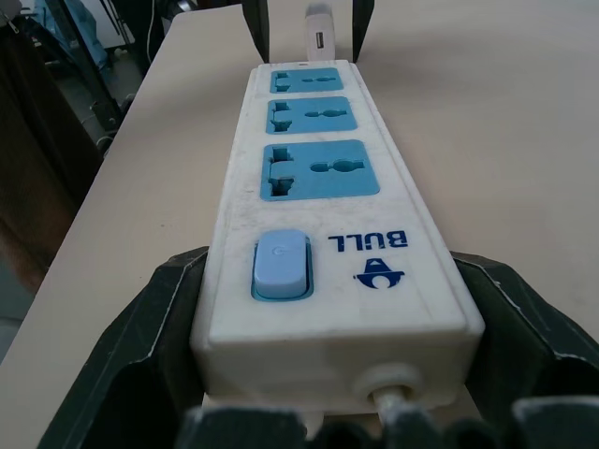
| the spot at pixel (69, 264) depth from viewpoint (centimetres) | 15.7 |
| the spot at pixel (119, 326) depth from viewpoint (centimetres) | 6.1 |
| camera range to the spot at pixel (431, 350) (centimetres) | 6.6 |
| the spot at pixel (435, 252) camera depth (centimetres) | 7.8 |
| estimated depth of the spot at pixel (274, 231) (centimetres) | 8.1 |
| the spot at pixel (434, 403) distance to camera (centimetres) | 7.2 |
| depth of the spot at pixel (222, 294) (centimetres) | 7.3 |
